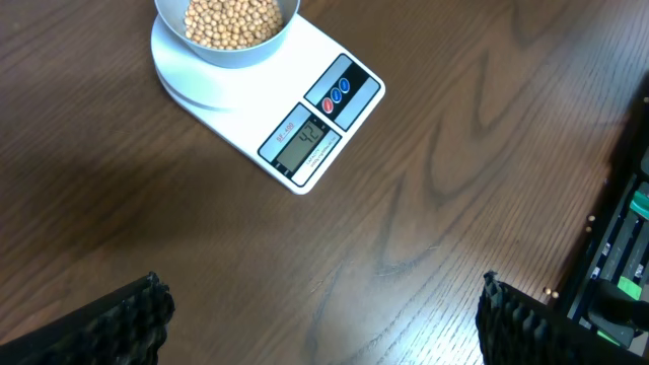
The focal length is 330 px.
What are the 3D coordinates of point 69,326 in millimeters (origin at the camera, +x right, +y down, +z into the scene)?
(-50, 28, 64)

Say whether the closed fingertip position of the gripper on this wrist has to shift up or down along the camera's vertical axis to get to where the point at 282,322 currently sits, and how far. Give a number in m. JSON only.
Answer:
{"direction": "down", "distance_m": 0.094}

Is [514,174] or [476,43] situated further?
[476,43]

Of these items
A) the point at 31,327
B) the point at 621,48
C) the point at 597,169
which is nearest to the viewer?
the point at 31,327

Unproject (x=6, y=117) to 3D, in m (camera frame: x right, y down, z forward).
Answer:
(-0.304, -0.062, 0.310)

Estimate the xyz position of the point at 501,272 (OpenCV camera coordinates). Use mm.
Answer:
(179, 92, 336)

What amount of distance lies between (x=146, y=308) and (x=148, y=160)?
26.7 cm

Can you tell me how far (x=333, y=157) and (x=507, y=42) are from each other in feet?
0.89

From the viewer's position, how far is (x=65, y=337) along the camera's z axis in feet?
0.20

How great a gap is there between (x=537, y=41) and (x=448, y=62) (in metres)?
0.13

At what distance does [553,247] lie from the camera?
0.35 meters

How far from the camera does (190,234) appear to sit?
307 millimetres

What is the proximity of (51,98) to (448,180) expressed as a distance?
0.41 meters

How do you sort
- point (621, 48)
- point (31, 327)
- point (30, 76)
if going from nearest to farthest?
point (31, 327), point (30, 76), point (621, 48)

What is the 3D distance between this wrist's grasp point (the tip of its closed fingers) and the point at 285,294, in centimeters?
22.5

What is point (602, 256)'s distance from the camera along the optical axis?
13.21 inches

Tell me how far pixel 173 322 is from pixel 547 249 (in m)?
0.38

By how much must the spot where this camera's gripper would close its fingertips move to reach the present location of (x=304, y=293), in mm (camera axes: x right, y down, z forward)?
(-19, 70, 213)

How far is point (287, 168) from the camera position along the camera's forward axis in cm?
31.4

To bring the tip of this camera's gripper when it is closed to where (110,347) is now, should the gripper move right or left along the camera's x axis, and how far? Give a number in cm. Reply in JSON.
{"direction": "left", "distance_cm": 4.8}

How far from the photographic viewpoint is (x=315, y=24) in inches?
14.68

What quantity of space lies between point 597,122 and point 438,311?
302 mm

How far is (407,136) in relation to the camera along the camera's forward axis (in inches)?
14.03

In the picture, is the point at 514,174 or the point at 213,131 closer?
the point at 213,131

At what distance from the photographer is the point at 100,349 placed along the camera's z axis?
0.07 meters

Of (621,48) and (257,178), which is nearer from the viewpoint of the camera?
(257,178)

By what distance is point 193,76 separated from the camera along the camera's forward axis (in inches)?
11.78
